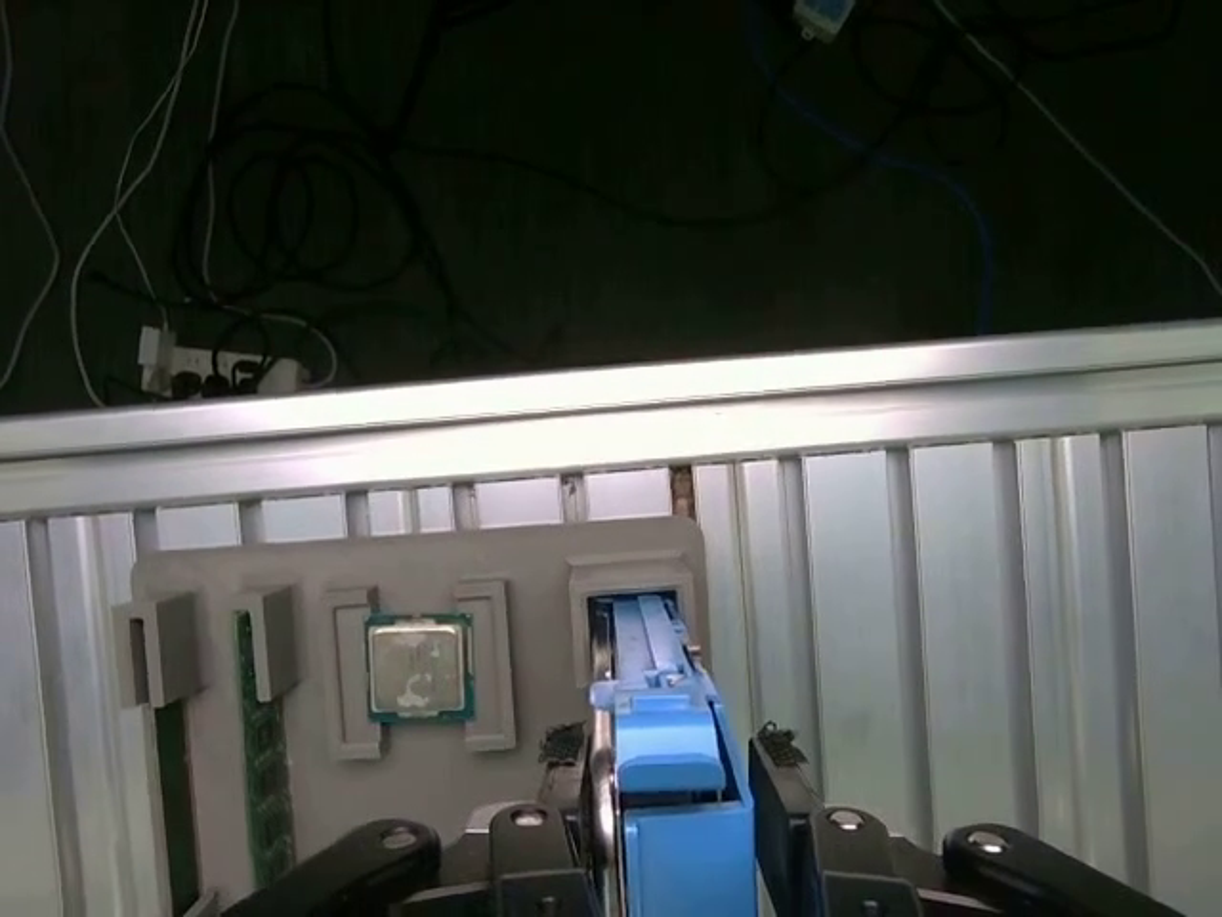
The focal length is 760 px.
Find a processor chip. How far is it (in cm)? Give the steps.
Pixel: (417, 669)
Opposite edges: (418, 616), (421, 721)
Size in the image = sqrt((421 - 418)^2 + (721 - 616)^2) = 105 px
True size ≈ 3.6 cm
Depth = focal length * true size / size in the image = 760 * 3.6 / 105 = 26.1 cm
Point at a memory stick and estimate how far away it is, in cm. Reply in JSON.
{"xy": [264, 767], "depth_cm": 25.1}
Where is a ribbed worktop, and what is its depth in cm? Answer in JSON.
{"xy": [955, 612], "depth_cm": 27.5}
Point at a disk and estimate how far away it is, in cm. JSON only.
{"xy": [650, 640], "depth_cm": 18.9}
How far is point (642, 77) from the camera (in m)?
1.06
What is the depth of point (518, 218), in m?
1.08
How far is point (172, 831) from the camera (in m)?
0.26
